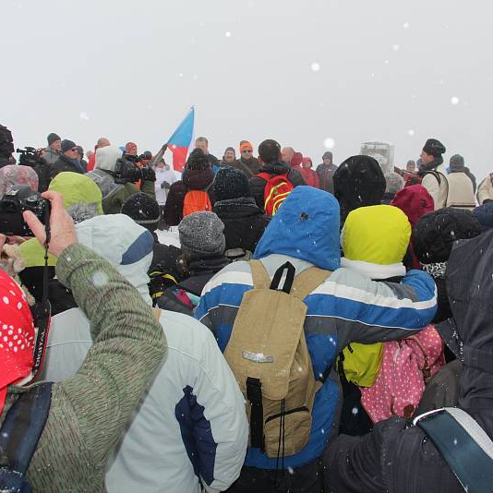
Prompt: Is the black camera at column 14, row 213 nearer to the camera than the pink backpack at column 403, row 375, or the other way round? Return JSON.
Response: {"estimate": "black camera"}

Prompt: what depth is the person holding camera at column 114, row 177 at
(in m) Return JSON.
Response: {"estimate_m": 3.16}

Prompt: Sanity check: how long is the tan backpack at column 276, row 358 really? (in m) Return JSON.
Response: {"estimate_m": 0.45}

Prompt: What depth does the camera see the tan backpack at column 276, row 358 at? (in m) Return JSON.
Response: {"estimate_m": 1.28}

